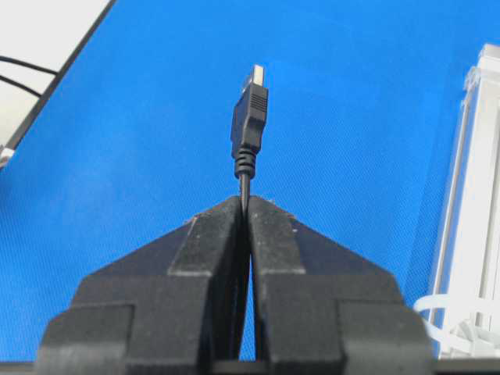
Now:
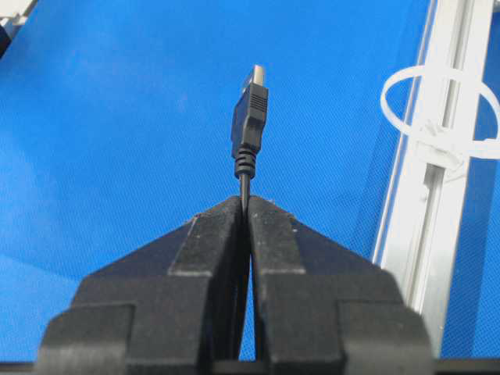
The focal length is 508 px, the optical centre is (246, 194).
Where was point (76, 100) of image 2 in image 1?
[61, 257]
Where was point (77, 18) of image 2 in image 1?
[68, 153]
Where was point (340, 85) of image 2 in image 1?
[359, 246]
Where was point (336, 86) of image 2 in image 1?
[354, 247]
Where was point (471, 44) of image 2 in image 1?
out of view
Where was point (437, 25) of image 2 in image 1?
[471, 191]
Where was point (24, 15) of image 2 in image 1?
[10, 147]
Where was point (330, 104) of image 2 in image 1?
hidden
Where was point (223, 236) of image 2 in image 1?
on the gripper
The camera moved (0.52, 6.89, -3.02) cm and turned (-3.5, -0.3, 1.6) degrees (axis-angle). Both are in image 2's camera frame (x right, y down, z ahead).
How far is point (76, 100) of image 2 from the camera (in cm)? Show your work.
Match in image 1: (61, 257)
Lens distortion: small
With the camera's turn undone = (61, 257) rotated by (3.5, 0.3, -1.6) degrees = (66, 231)
Parallax in y = 231 − 100 = 131 px
Pixels from centre = 231 − 194 = 37 px
Depth = (focal length × move down − pixels from centre × move ahead) ÷ parallax = (508 × 6.89 − 37 × (-3.02)) ÷ 131 = (3500.12 − (-111.74)) ÷ 131 = 3611.86 ÷ 131 = 27.6 cm
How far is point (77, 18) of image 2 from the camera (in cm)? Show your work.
Match in image 1: (68, 153)
Lens distortion: small
With the camera's turn undone = (68, 153) rotated by (3.5, 0.3, -1.6) degrees = (68, 127)
Parallax in y = 127 − 18 = 109 px
Pixels from centre = 127 − 194 = -67 px
Depth = (focal length × move down − pixels from centre × move ahead) ÷ parallax = (508 × 6.89 − (-67) × (-3.02)) ÷ 109 = (3500.12 − 202.34) ÷ 109 = 3297.78 ÷ 109 = 30.3 cm
